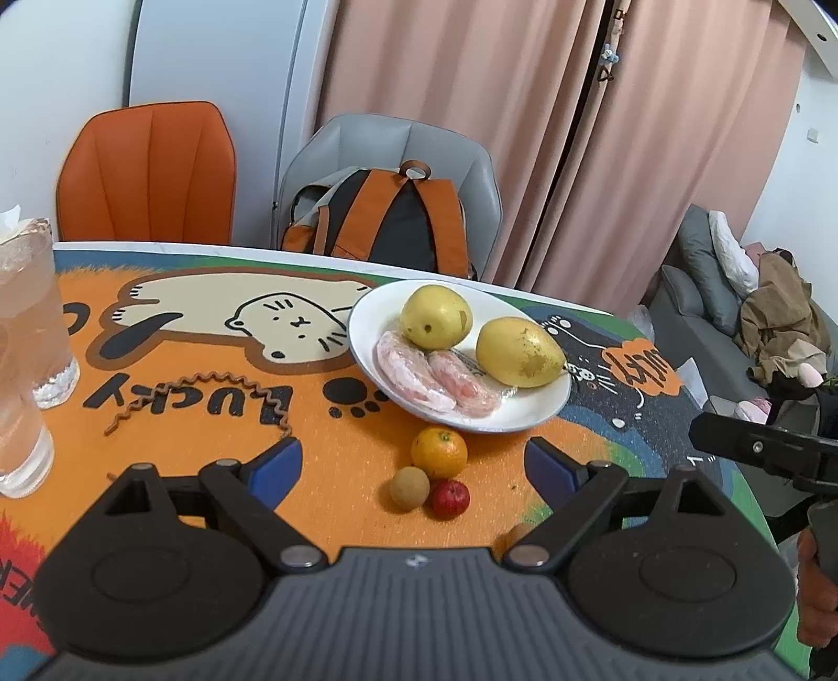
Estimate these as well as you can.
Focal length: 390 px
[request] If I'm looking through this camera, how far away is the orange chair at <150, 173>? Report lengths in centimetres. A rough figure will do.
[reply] Roughly 74 cm
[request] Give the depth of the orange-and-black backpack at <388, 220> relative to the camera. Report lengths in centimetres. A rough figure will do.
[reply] Roughly 71 cm
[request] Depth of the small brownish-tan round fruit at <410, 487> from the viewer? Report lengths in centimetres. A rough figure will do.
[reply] Roughly 24 cm
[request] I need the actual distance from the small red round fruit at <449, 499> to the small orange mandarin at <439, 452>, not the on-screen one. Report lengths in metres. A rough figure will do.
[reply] Roughly 0.03 m
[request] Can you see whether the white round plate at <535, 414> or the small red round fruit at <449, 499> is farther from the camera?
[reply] The white round plate
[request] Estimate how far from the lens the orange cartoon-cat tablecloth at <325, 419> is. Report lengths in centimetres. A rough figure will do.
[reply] Roughly 29 cm
